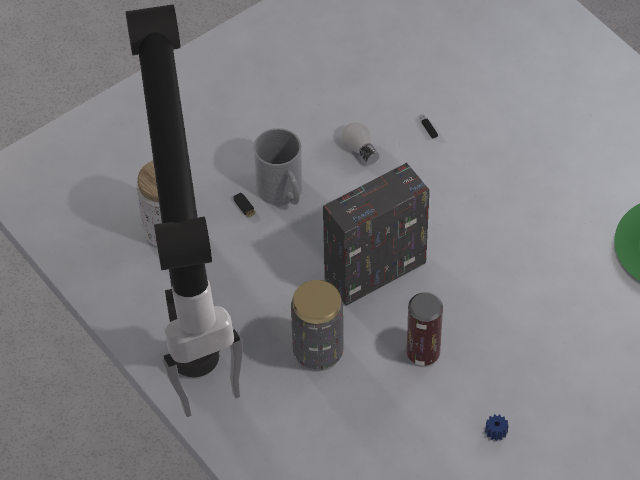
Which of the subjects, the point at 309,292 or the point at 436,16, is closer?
the point at 309,292

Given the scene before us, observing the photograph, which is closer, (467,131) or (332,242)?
(332,242)

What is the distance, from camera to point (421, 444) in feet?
10.113

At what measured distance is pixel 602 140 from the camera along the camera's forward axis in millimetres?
3423

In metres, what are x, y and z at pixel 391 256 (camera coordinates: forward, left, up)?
(3.201, -0.113, -0.026)

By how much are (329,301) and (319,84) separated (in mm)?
571

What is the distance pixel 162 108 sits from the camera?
2.571m

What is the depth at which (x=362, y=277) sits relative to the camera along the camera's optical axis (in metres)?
3.197

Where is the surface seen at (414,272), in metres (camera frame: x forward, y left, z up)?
(3.270, -0.153, -0.053)

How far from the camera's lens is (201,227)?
8.167ft

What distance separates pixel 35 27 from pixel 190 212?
92.19 inches

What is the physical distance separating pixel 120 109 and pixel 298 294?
1.956ft

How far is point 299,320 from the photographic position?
3.068 m

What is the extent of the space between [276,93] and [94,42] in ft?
4.332

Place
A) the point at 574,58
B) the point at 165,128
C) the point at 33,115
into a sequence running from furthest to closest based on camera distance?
the point at 33,115
the point at 574,58
the point at 165,128

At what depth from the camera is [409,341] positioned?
312.9 cm

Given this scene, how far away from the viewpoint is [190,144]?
11.259ft
